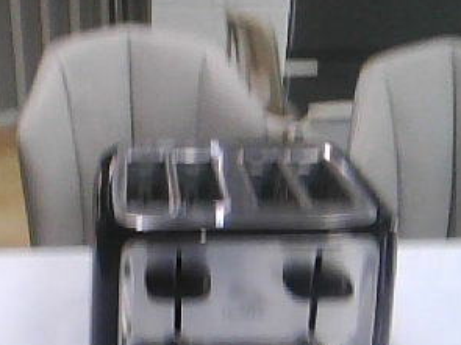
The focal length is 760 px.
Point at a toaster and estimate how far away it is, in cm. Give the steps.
Position in the image: (246, 253)
Edges: (94, 262), (393, 266)
Apparent span = sqrt((393 - 94)^2 + (266 - 262)^2) = 299 px
Actual span: about 24.9 cm
Distance from the camera = focal length * actual span / apparent span = 760 * 24.9 / 299 = 63.3 cm
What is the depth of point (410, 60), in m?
1.474
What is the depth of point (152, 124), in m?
1.568
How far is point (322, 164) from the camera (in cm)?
76.6
